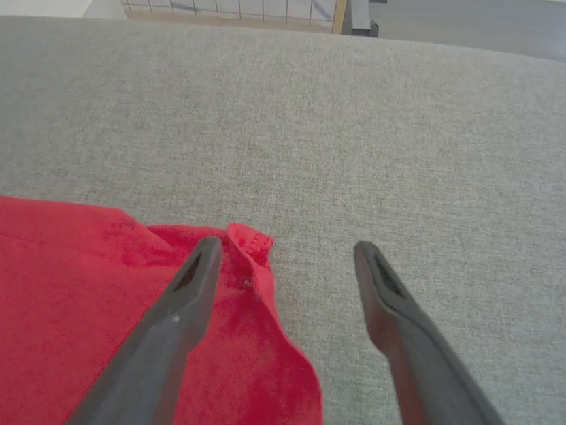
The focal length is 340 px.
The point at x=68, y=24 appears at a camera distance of 24.0 cm.
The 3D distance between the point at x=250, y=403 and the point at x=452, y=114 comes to 19.2 cm.
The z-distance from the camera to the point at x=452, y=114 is 20.6 cm.
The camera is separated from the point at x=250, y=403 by 11.8 cm.
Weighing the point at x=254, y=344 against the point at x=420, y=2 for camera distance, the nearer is the point at x=254, y=344.
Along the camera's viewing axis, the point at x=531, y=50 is 88.6 cm out.
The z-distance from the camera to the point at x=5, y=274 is 13.6 cm.
